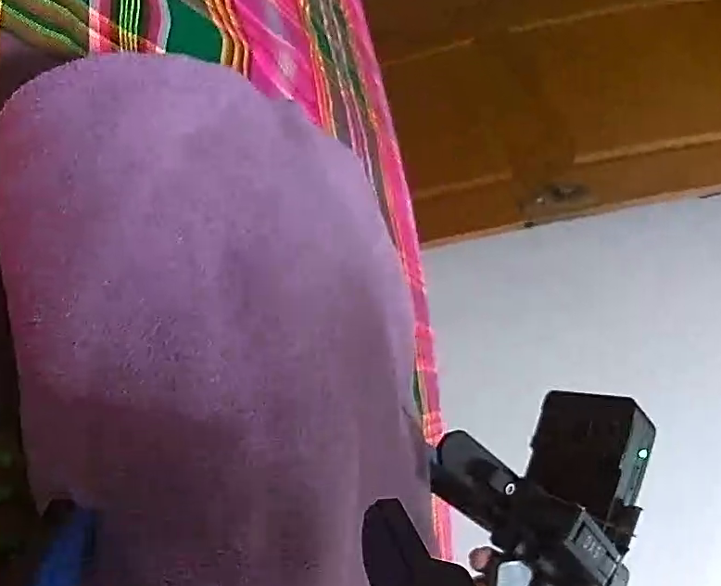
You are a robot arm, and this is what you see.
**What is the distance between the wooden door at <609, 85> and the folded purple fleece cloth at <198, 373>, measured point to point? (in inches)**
roughly 65 inches

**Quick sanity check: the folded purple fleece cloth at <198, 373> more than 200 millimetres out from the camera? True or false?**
false

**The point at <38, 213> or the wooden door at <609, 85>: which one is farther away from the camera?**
the wooden door at <609, 85>

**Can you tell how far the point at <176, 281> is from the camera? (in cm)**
roughly 12 centimetres

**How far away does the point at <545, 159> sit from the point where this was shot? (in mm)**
roughly 1449 millimetres

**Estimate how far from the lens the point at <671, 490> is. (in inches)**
roughly 51 inches

